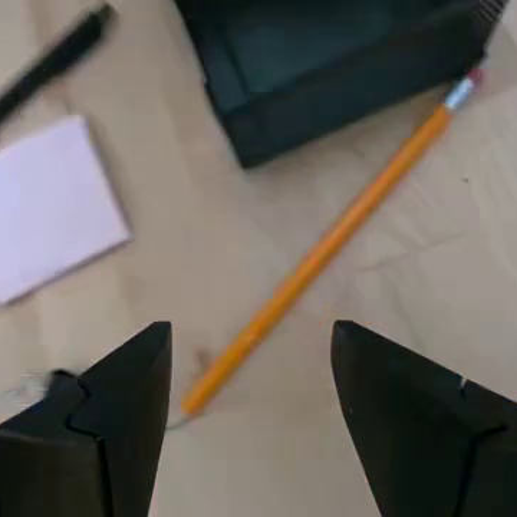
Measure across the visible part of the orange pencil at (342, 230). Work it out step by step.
True size: about 18.1 cm
Edges: (184, 413), (480, 71)
Size in pixels = sqrt((480 - 184)^2 + (413 - 71)^2) = 452 px
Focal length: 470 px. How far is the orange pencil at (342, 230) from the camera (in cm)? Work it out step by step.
Depth = focal length * true size / size in pixels = 470 * 18.1 / 452 = 18.8 cm
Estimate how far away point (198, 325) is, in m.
0.202
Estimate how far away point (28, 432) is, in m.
0.058
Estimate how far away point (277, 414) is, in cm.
18.6
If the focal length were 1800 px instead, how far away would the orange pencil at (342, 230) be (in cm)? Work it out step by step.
Depth = focal length * true size / size in pixels = 1800 * 18.1 / 452 = 72.1 cm
